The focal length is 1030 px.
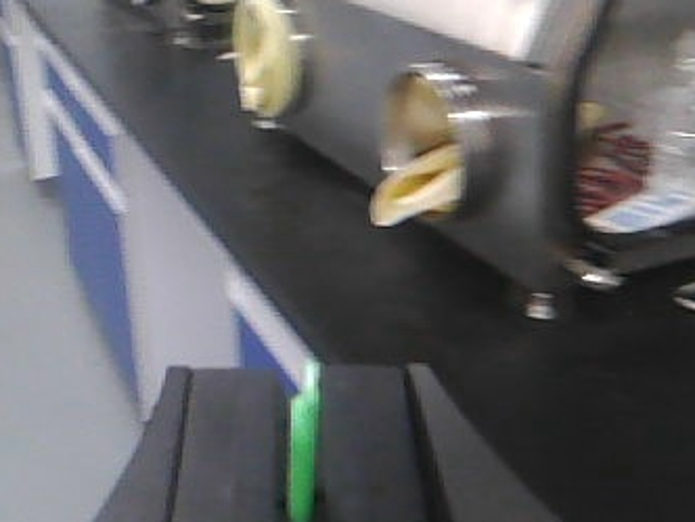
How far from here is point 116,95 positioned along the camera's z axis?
63.11 inches

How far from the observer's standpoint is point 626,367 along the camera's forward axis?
85.1 centimetres

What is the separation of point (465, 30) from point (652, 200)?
269mm

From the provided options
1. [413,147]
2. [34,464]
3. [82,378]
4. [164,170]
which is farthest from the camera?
[82,378]

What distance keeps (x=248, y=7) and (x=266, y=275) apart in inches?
16.24

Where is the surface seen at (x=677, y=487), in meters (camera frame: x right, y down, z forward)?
(0.217, 0.148, 0.715)

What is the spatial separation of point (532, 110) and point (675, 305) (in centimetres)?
23.9

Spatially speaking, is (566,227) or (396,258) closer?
(566,227)

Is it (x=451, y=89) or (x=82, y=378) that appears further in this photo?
(x=82, y=378)

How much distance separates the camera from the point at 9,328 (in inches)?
97.58

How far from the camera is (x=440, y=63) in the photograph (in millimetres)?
912

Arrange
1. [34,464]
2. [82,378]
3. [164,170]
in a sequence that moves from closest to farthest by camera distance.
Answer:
1. [164,170]
2. [34,464]
3. [82,378]

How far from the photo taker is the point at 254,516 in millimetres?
98

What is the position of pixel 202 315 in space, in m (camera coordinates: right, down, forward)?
(-0.208, 0.078, 1.481)

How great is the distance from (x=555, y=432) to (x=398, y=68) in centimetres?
39.1

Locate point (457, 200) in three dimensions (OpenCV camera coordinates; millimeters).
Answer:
(96, -53, 911)

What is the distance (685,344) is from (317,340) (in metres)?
0.305

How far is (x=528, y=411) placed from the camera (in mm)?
795

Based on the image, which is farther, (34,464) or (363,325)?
(34,464)

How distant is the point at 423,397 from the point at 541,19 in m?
0.714

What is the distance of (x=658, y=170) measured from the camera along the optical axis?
39.26 inches

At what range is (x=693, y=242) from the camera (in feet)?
3.121

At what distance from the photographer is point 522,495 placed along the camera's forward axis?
0.102 meters
